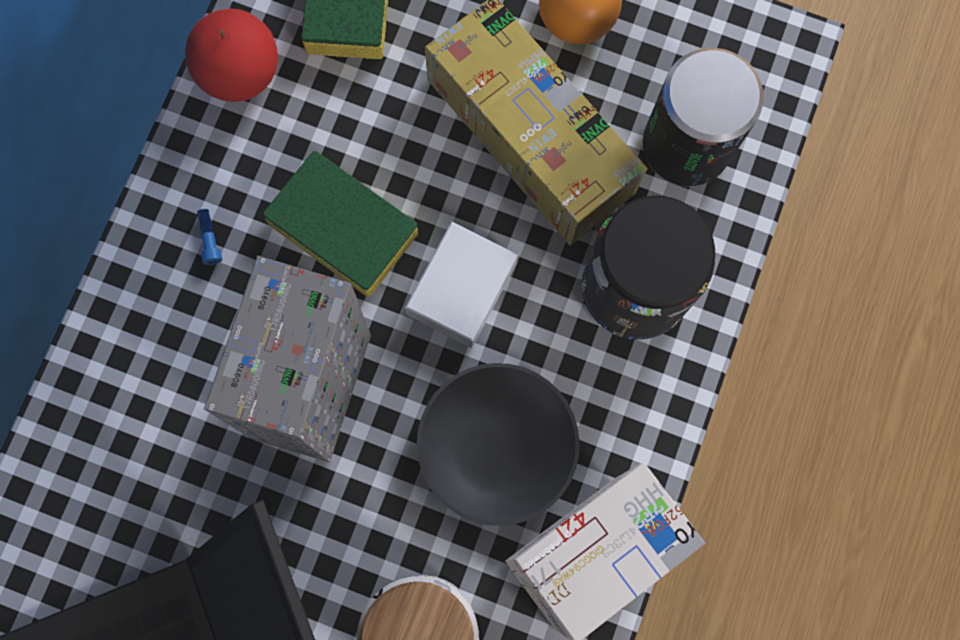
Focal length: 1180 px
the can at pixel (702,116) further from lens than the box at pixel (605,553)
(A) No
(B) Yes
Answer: (B)
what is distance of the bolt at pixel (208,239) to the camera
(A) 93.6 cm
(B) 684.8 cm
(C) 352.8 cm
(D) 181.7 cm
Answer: (A)
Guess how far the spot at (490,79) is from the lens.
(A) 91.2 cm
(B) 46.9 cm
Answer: (A)
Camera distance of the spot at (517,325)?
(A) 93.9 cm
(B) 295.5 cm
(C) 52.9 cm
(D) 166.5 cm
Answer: (A)
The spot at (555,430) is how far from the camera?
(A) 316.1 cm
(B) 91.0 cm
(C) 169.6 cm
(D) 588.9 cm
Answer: (B)
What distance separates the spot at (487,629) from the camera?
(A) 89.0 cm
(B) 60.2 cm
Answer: (A)
